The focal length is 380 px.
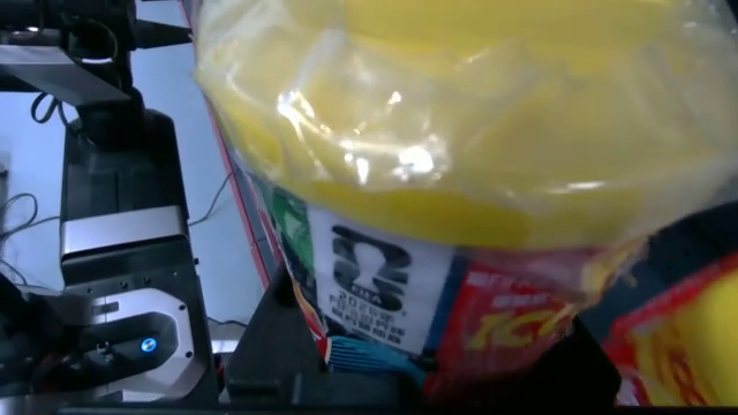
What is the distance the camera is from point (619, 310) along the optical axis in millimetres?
343

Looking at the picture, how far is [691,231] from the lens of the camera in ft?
1.122

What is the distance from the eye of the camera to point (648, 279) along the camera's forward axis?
1.194ft

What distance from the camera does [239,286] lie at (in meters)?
1.191

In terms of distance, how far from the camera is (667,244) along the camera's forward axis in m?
0.357

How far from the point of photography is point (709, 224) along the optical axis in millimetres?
330

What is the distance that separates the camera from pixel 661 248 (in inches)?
14.21

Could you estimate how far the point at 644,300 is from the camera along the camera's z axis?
351 mm

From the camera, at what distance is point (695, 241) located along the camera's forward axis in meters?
0.339
